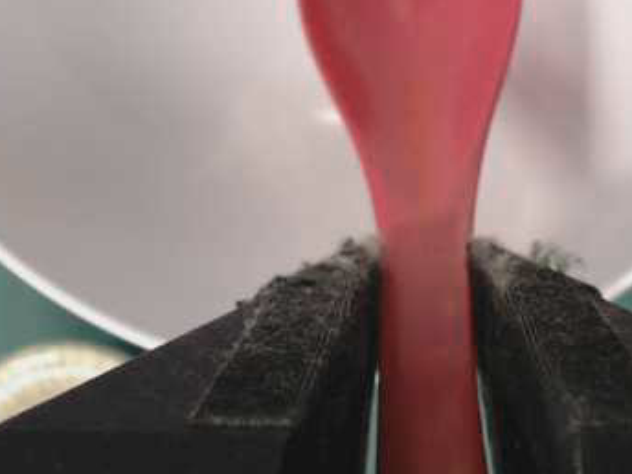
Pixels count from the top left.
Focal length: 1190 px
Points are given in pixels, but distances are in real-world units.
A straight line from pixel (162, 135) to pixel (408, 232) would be 0.080 meters long.
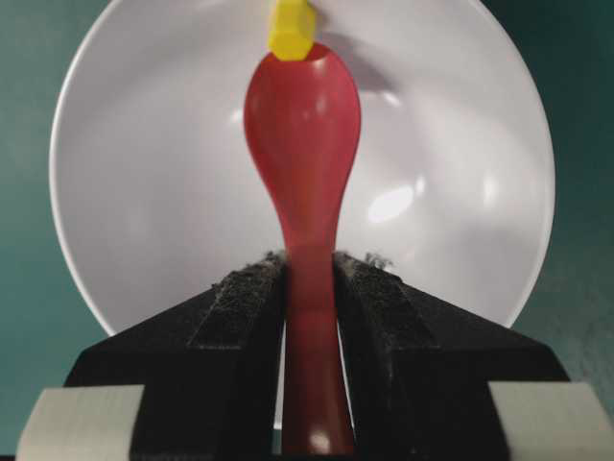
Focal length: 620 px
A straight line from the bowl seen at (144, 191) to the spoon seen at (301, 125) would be 0.078 meters long.
